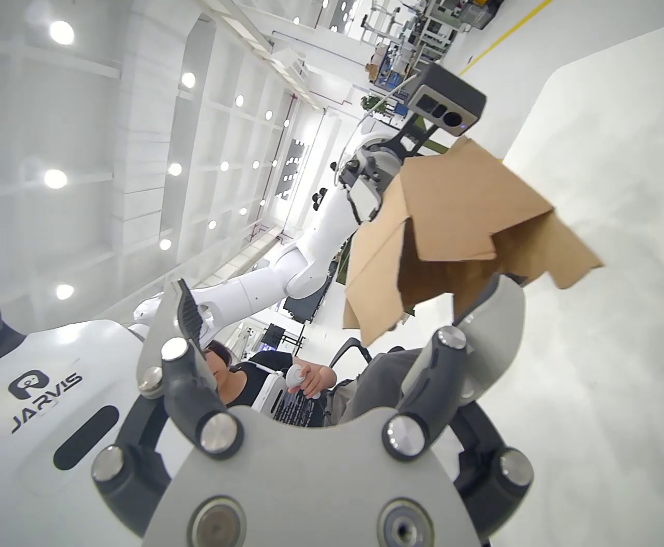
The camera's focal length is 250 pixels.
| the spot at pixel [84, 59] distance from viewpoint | 280.2 centimeters |
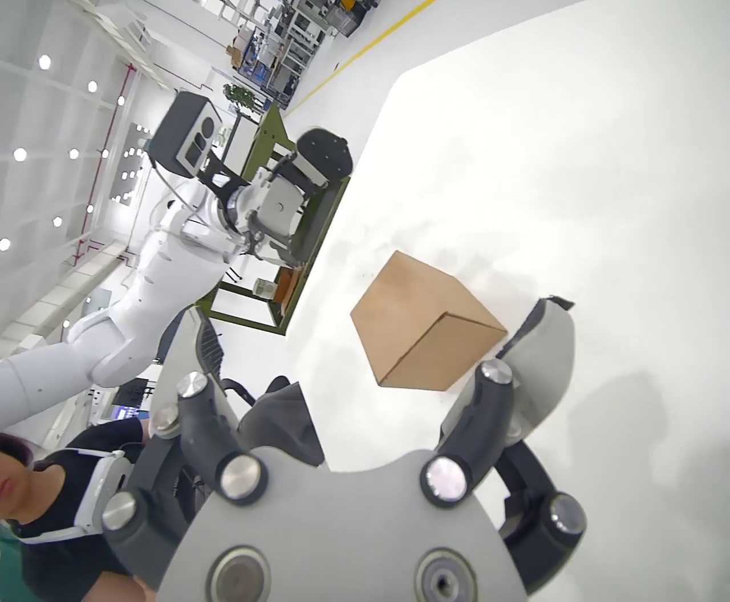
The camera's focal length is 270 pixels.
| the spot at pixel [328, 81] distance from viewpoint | 324.3 centimeters |
